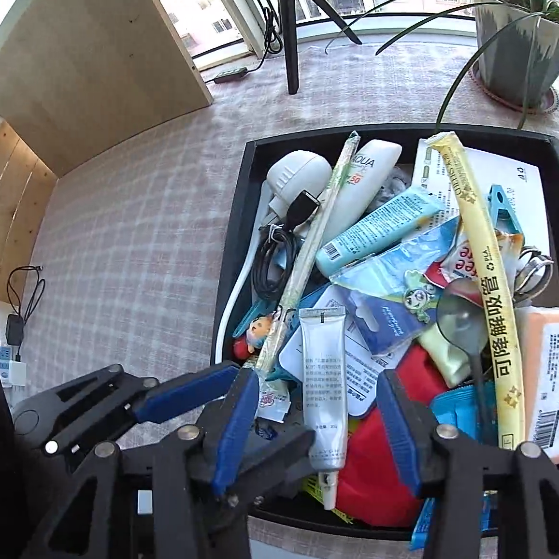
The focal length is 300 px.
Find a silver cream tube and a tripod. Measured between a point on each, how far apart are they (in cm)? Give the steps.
Silver cream tube: at (325, 402), depth ~ 16.2 cm
Tripod: at (290, 42), depth ~ 28.3 cm
Gap in the image plane ~ 39.2 cm
Depth gap = 28.3 - 16.2 = 12.1 cm
Total distance = sqrt(gap in the image plane**2 + depth gap**2) = sqrt(39.2**2 + 12.1**2) = 41.0 cm
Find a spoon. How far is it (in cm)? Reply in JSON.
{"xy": [459, 319], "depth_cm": 16.8}
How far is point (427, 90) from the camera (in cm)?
29.8
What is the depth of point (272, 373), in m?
0.20
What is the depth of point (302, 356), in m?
0.18
